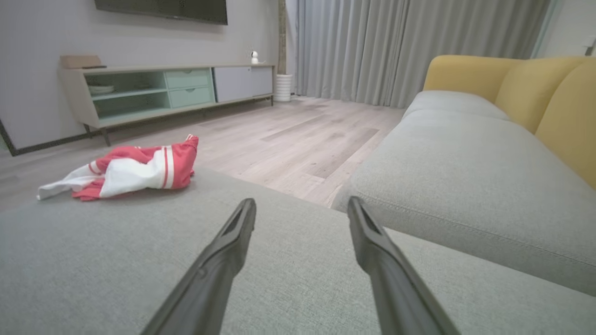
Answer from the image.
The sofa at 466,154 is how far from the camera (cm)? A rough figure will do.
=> 60 cm
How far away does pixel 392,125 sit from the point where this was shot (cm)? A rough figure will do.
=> 232 cm
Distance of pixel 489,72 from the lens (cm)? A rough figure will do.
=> 196 cm
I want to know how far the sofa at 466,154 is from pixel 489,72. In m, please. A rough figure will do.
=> 2.07 m
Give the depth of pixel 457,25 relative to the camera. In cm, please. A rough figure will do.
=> 260 cm
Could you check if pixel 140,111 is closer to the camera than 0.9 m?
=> nope
